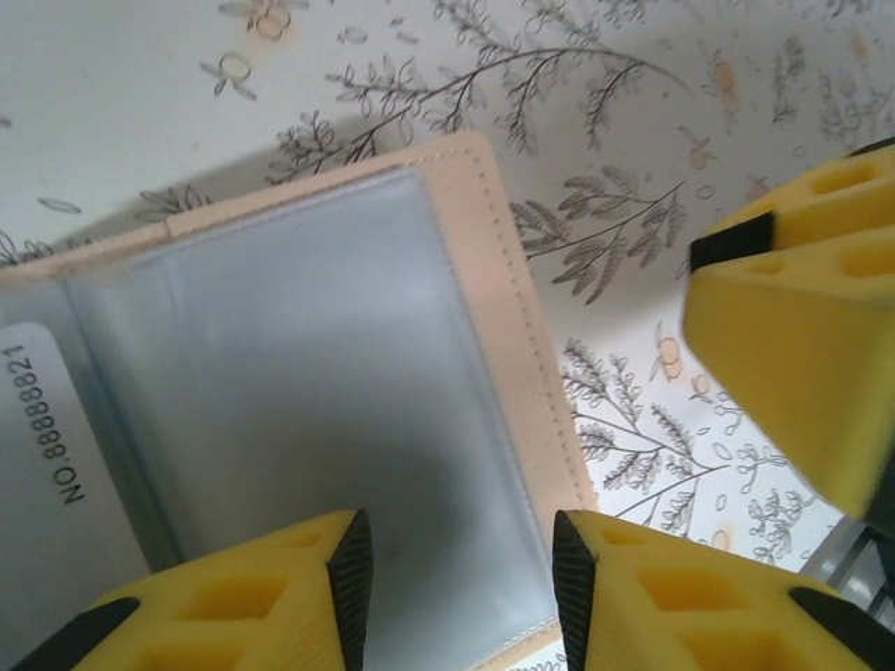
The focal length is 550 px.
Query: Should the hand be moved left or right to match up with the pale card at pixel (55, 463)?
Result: left
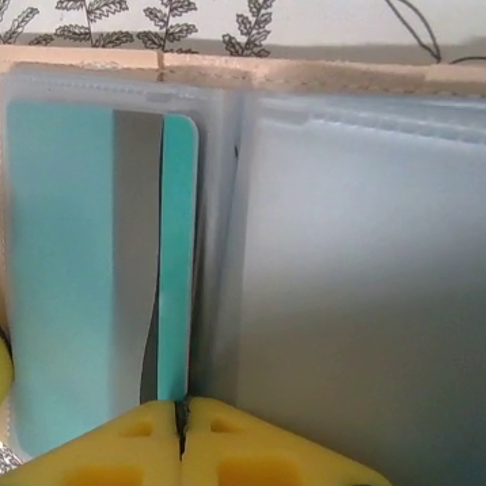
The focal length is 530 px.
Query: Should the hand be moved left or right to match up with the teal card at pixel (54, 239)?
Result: left
